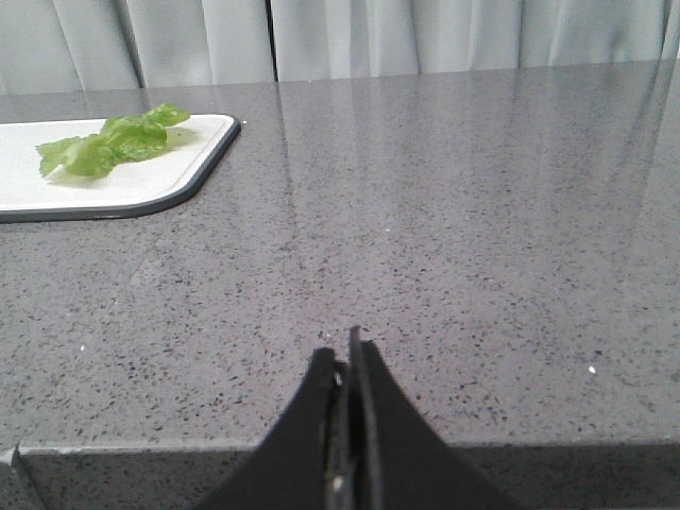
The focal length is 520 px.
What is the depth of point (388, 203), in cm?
36.5
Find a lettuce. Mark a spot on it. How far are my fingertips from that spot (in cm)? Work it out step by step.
Where the fingertips would meet: pixel (350, 386), depth ≈ 11.7 cm
Lettuce: pixel (125, 138), depth ≈ 46.5 cm
Ahead = object depth − fingertip depth = 46.5 − 11.7 = 34.8 cm
Right of the fingertips ≈ -18.9 cm
Down from the fingertips ≈ -12.4 cm
Total distance = √(ahead² + right² + down²) = √(34.8² + (-18.9)² + (-12.4)²) = 41.5 cm
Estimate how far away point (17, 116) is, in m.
0.649
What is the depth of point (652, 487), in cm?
19.0
